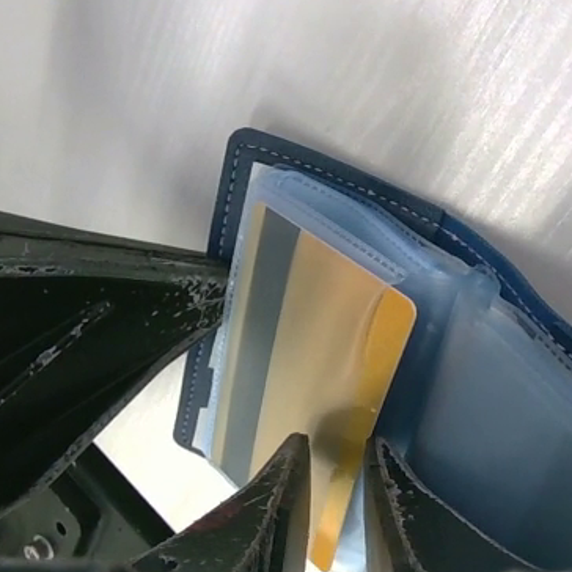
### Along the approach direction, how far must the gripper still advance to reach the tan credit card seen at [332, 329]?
1.2 centimeters

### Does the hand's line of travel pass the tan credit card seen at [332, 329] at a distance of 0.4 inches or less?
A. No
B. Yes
A

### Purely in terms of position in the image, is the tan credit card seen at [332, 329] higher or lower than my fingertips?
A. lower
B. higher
B

